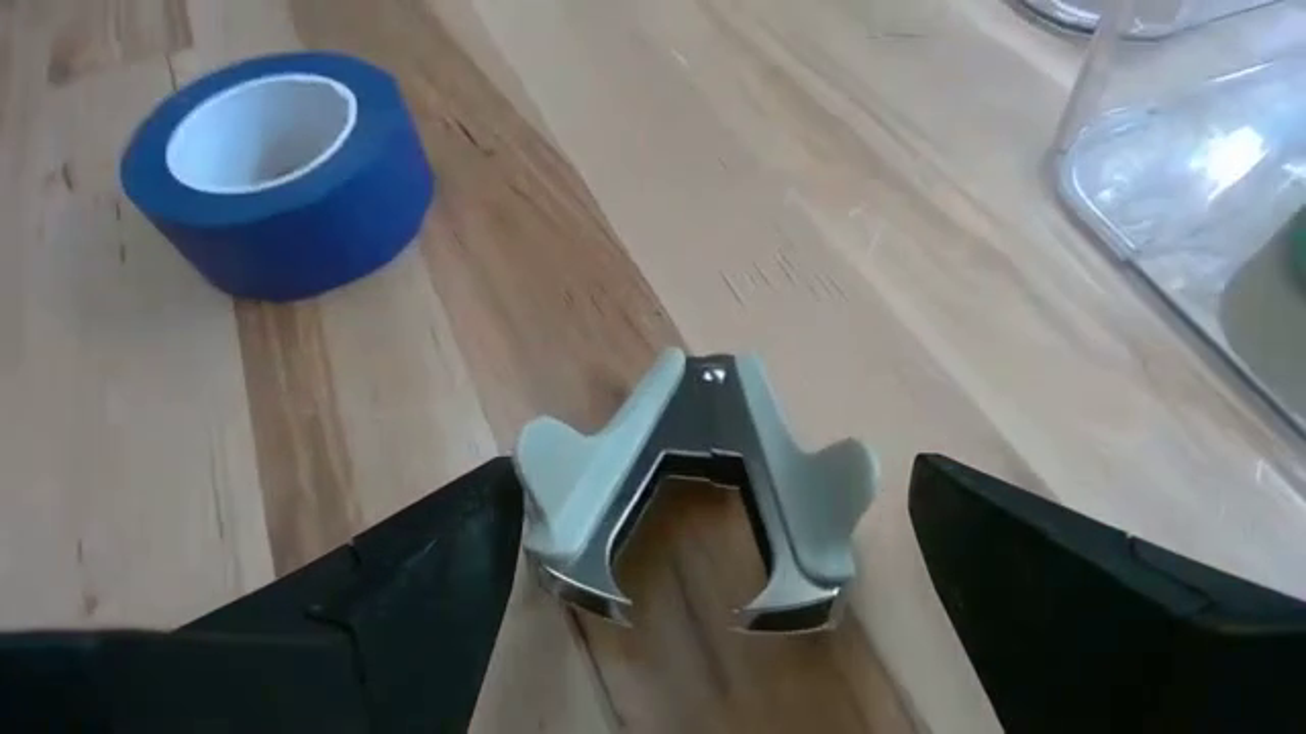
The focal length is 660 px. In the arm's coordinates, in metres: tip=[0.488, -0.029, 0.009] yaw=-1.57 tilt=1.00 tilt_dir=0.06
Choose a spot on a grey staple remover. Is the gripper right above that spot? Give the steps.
Grey staple remover: at (690, 467)
Going straight down, the gripper lands at: (729, 479)
Offset right in the image ≈ -0.007 m
Offset up in the image ≈ 0.002 m
Image right, in the arm's axes = (cos(yaw), sin(yaw)) = (cos(-1.57), sin(-1.57)) = (0.001, -1.000)
Image up, in the arm's axes = (-sin(yaw), cos(yaw)) = (1.000, 0.001)
Move = offset right × image right + offset up × image up = -0.007 × (0.001, -1.000) + 0.002 × (1.000, 0.001) = (0.002, 0.007) m
Target = tip + move = (0.488, -0.029) + (0.002, 0.007) = (0.490, -0.022) m
Distance to move = √(0.002² + 0.007²) = 0.007 m
Lined up (within 0.02 m)? 0.007 < 0.02, so yes
